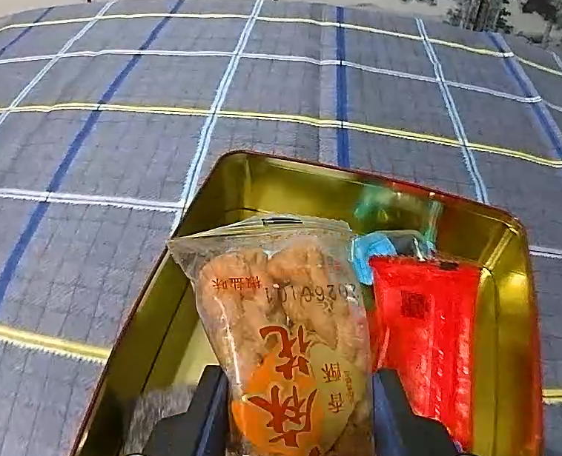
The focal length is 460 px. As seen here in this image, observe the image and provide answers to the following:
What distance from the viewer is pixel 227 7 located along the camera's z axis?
1.770ft

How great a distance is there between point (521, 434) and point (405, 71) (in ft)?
1.231

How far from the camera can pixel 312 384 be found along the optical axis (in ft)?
0.342

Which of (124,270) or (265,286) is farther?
(124,270)

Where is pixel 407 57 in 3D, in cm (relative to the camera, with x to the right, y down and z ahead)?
(13.6, -19.0, 46.5)

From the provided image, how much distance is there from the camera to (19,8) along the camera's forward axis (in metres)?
1.071

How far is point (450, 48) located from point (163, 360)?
0.479 meters

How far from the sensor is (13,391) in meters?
0.202

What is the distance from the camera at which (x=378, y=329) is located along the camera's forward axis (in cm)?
21.4

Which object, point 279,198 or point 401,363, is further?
point 279,198

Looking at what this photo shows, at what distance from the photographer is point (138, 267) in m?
0.261

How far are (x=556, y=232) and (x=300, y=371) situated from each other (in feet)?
0.919

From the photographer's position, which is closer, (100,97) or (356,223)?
(356,223)

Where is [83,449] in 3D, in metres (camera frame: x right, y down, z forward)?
(-0.075, 0.081, 0.145)

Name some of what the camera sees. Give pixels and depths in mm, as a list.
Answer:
- snack bag (291,354): 108 mm
- gold tin (520,294): 210 mm
- flat packet (428,339): 207 mm

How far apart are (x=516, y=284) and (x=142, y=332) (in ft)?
0.620

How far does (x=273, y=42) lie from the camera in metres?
0.464

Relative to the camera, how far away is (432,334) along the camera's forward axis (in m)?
0.208
